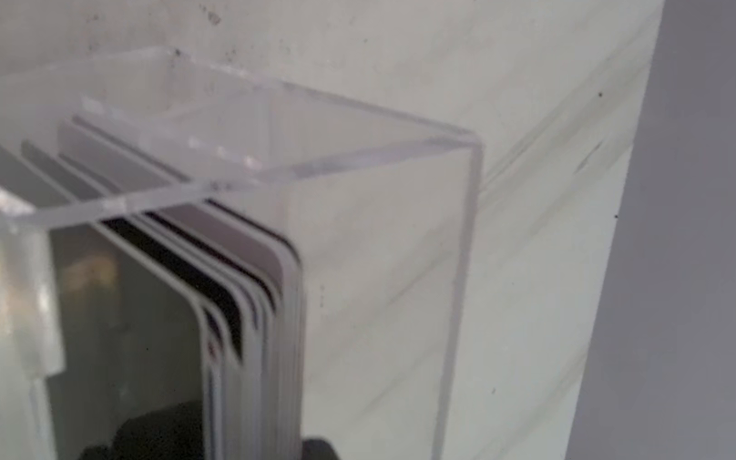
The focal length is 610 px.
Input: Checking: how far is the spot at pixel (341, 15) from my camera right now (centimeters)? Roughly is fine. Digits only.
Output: 16
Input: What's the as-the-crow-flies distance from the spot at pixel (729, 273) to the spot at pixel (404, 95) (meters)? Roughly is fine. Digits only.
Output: 0.24
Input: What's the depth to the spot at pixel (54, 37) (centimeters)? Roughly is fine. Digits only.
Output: 11
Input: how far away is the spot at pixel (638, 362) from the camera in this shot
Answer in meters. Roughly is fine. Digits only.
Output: 0.41
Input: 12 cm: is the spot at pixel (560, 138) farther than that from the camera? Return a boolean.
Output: true
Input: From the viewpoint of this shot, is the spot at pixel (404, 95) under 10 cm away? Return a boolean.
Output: false
